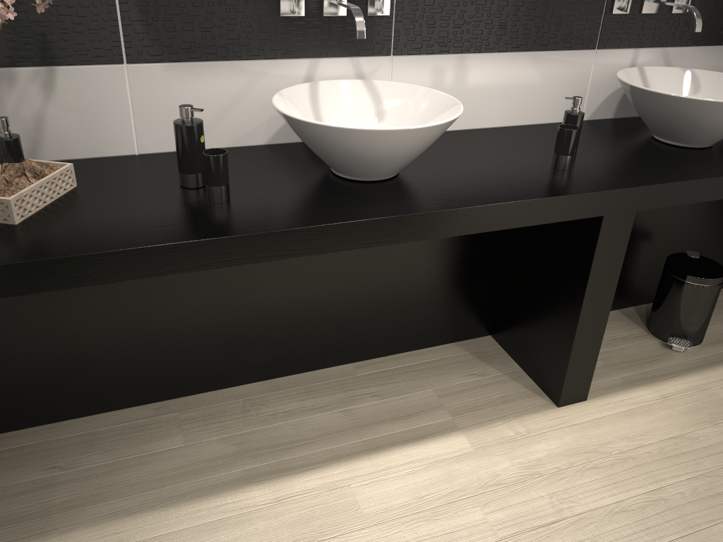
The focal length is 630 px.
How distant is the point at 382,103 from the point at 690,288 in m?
1.46

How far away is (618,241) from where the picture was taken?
1982 mm

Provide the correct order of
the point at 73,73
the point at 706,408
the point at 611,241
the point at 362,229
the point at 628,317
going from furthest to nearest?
the point at 628,317 > the point at 706,408 > the point at 611,241 > the point at 73,73 > the point at 362,229

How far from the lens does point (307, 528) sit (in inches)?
69.7

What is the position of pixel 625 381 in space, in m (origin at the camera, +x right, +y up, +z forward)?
(1.01, -0.50, 2.41)

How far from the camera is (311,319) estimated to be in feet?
7.47

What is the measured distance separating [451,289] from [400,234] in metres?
0.85

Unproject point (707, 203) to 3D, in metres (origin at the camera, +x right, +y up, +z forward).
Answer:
(1.53, 0.21, 2.76)

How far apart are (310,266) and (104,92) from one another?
2.78ft

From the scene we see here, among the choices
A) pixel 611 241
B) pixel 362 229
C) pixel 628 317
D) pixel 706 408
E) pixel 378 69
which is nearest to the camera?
pixel 362 229

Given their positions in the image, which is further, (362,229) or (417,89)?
(417,89)

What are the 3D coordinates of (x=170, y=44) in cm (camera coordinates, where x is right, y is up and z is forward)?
(-57, 62, 187)

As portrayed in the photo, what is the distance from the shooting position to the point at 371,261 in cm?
226

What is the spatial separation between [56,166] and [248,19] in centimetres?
72

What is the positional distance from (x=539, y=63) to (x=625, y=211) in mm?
734

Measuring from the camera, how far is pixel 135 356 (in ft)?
6.86

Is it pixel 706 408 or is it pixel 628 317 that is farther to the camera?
pixel 628 317

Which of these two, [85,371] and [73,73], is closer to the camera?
[73,73]

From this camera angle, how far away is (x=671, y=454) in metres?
2.07

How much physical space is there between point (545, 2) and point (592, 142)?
531mm

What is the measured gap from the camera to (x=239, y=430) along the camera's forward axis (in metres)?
2.10

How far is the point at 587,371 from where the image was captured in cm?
222

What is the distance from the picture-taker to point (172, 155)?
1.98 metres
